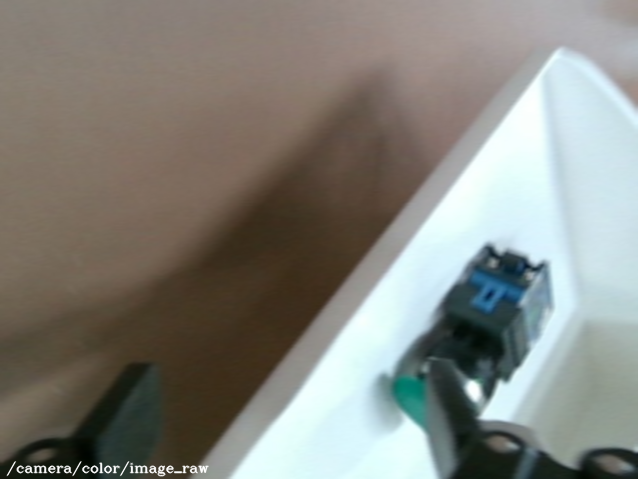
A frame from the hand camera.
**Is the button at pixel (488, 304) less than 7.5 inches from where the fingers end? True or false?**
True

